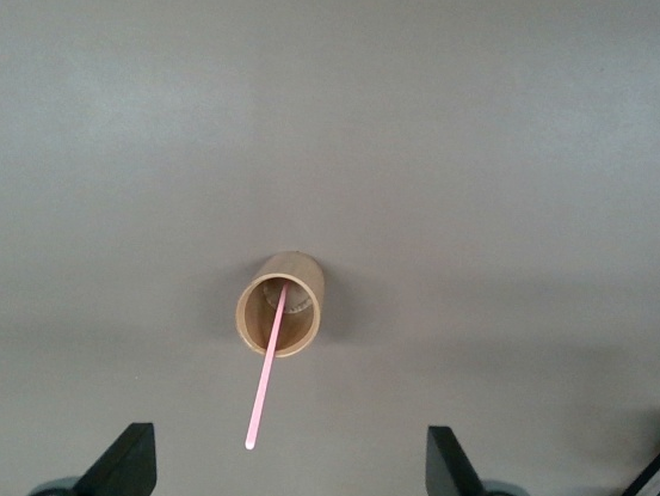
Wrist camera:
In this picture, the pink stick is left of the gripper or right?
Left.

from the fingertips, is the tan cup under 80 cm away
Yes.

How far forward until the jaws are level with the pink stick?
Around 32.4 cm.

